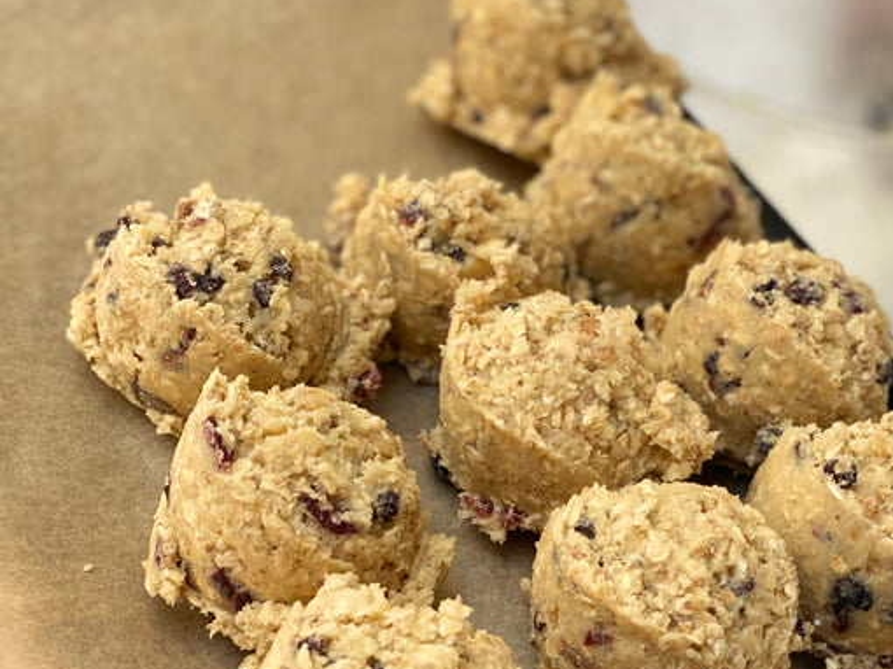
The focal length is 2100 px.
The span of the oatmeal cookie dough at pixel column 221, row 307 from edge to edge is 5.8 cm.
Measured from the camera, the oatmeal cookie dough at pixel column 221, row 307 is 38.8 cm away.
